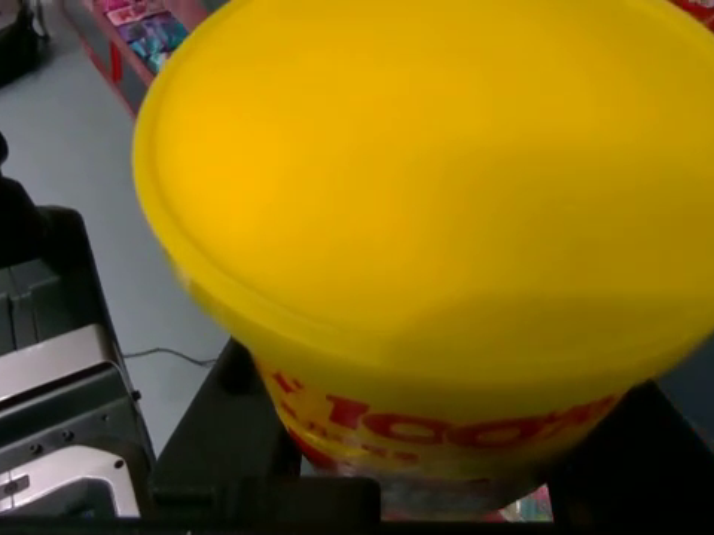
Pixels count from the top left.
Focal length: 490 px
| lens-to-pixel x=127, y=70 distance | 2.04 meters |
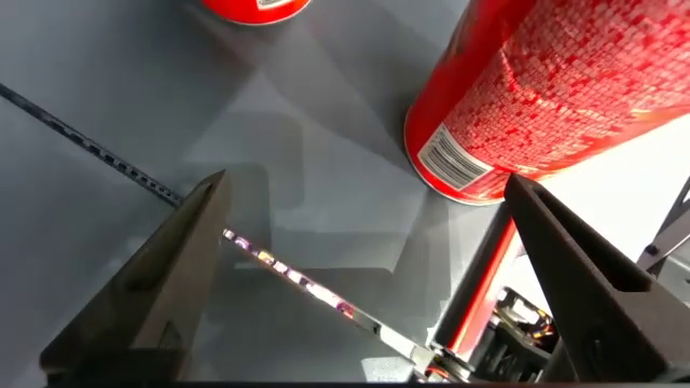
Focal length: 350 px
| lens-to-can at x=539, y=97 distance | 0.09 meters |
